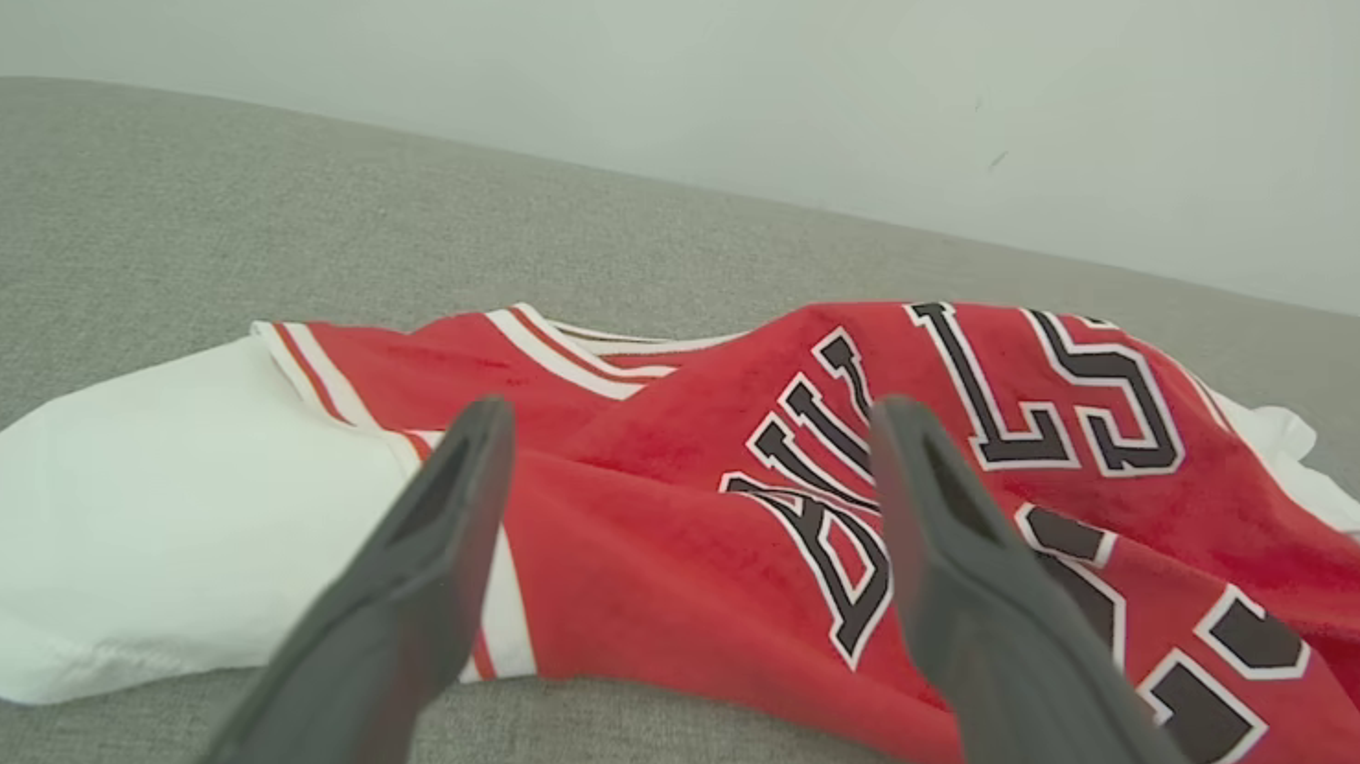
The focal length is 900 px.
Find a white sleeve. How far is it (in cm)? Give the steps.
Location: (170, 507)
Endpoints: (21, 702), (271, 360)
Size in the image = √((271 - 21)² + (702 - 360)²) = 424 px
Real size ≈ 9.6 cm
Depth = focal length · real size / size in the image = 900 · 9.6 / 424 = 20.4 cm
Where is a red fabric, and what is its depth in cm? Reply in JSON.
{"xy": [685, 602], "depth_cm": 20.7}
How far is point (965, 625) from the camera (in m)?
0.08
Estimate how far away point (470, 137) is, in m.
0.62
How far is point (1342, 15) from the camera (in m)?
0.62
